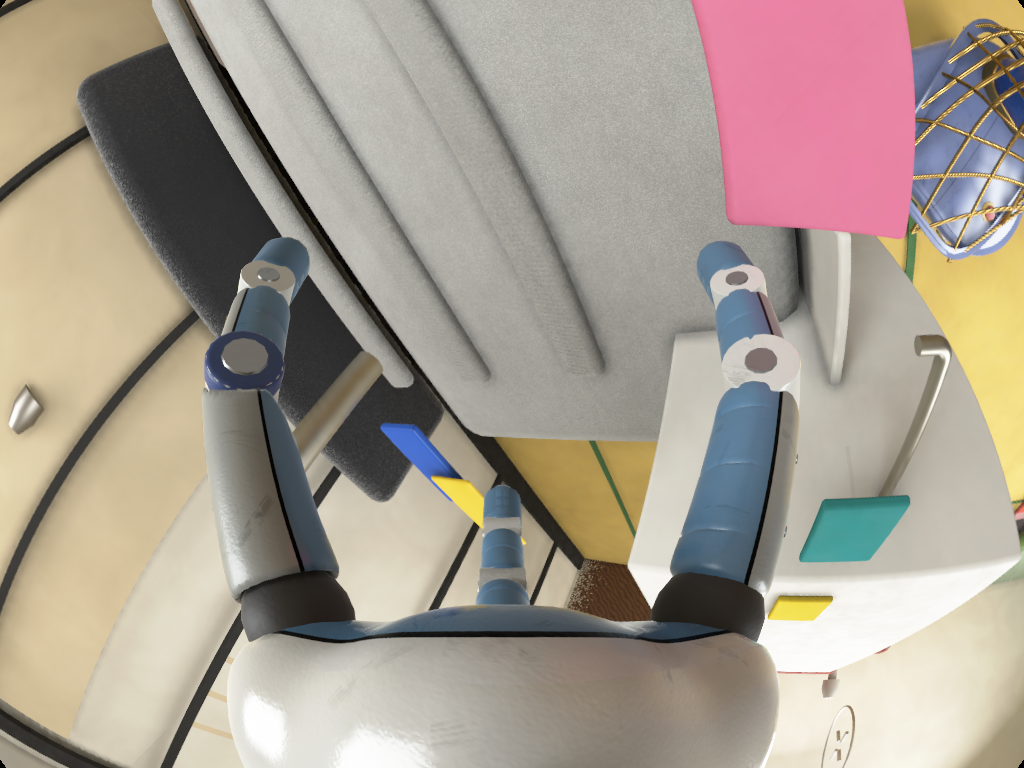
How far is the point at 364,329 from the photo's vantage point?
0.990m

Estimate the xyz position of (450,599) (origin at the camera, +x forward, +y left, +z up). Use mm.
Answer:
(1809, 329, -1153)

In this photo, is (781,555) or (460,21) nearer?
(781,555)

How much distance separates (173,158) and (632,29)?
122.4cm

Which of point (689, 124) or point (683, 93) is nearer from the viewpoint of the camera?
point (683, 93)

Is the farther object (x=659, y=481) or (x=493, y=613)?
(x=659, y=481)

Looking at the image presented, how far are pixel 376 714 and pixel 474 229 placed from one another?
0.712m

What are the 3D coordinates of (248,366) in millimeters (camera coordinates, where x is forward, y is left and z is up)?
(63, 52, 3)

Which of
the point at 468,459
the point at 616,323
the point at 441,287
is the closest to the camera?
the point at 616,323

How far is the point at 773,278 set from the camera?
1.625 feet

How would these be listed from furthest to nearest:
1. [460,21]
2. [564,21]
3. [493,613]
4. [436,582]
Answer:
[436,582], [460,21], [564,21], [493,613]

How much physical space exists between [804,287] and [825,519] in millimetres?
539

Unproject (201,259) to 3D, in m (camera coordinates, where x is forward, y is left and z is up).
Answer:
(0.803, 0.890, 0.357)

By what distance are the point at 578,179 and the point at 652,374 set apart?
409mm

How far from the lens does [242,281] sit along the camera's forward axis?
80 millimetres

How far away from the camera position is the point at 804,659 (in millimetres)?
541

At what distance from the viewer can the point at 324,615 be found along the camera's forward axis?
0.043m

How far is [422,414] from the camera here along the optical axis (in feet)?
4.977

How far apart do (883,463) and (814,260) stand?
30.3 centimetres

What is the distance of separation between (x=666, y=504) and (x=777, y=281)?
39.8 cm

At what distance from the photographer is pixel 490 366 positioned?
3.049 feet

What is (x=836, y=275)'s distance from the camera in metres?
0.321

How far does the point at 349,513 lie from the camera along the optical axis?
139.1 centimetres
